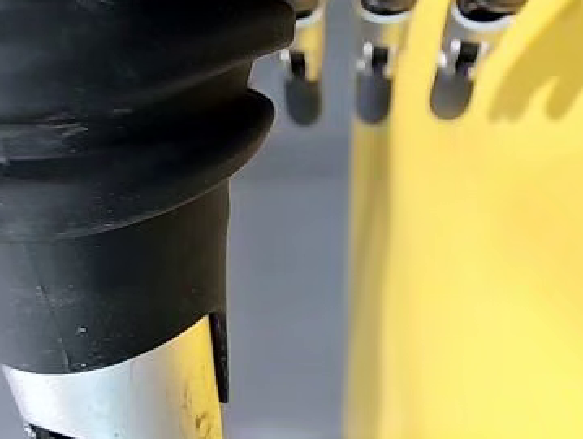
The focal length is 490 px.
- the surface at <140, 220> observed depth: 6.5 centimeters.
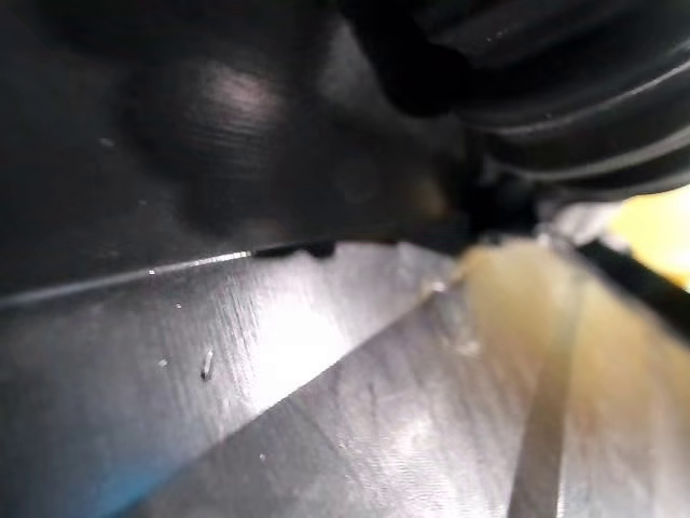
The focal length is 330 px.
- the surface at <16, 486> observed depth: 6.7 centimeters.
